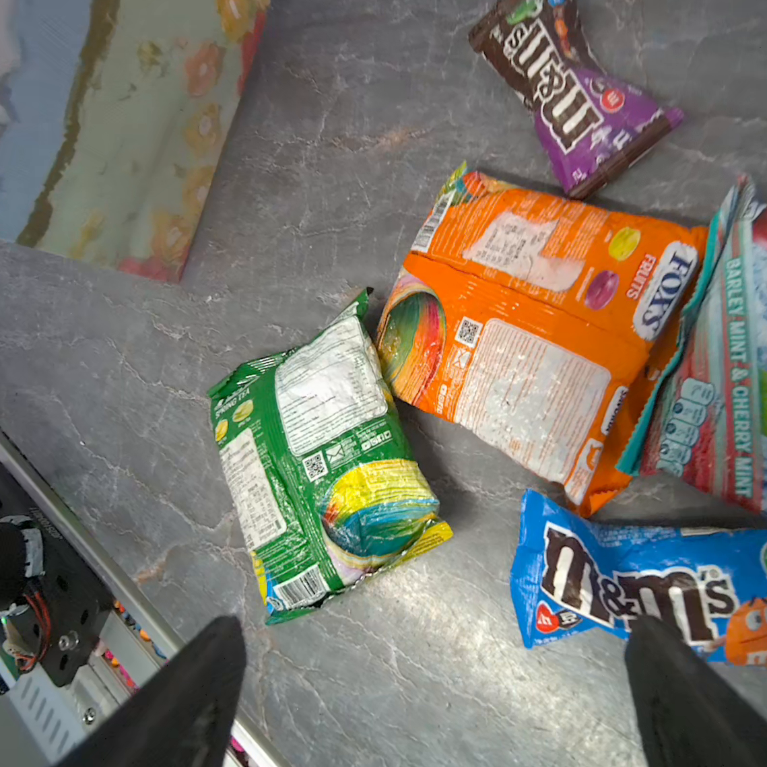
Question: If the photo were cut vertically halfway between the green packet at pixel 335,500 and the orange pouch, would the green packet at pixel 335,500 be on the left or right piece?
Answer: Left.

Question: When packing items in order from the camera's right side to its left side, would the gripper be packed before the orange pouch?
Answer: No.

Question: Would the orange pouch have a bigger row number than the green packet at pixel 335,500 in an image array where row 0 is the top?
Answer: No.

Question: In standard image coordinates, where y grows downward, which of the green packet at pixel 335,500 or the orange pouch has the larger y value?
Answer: The green packet.

